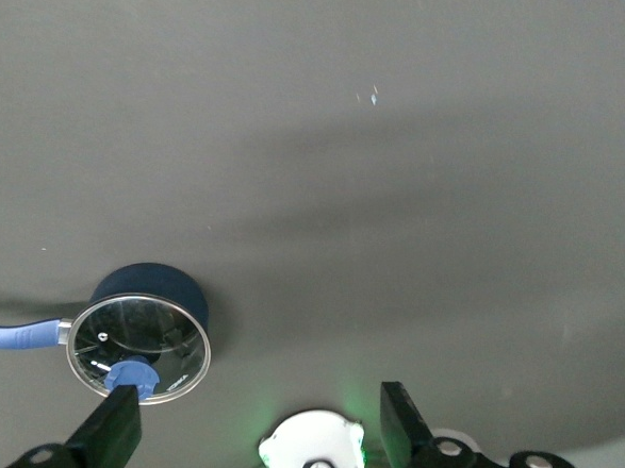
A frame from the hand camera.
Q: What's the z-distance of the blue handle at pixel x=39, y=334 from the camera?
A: Approximately 0.499 m.
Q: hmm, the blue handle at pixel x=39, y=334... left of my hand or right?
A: Left.
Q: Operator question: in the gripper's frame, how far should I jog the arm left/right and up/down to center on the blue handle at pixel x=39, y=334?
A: Left: 0.292 m and down: 0.066 m.
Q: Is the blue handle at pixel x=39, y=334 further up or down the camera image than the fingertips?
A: Up.
